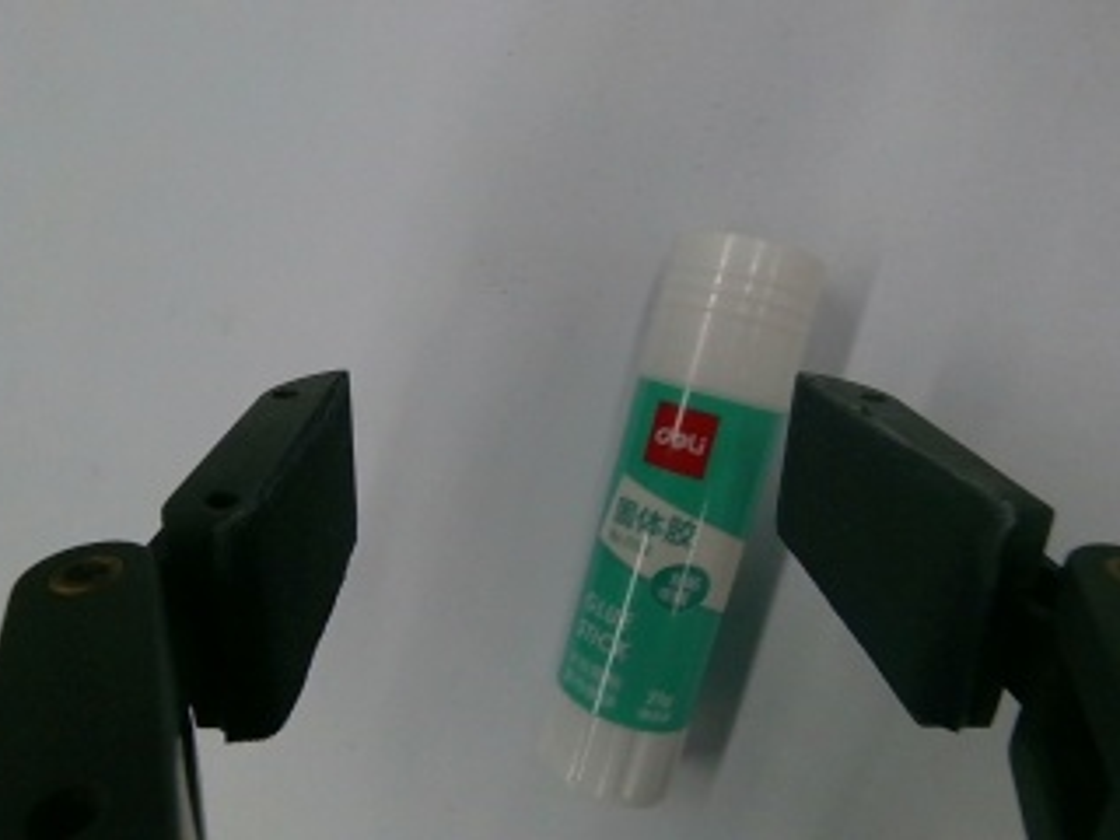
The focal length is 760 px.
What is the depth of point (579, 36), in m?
0.157
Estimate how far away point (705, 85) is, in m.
0.146
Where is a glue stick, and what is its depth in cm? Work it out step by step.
Pixel: (740, 285)
Endpoints: (605, 795), (750, 240)
Size in the image = sqrt((750 - 605)^2 + (795 - 240)^2) = 574 px
Real size ≈ 9.5 cm
Depth = focal length * real size / size in the image = 760 * 9.5 / 574 = 12.6 cm
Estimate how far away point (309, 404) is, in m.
0.094
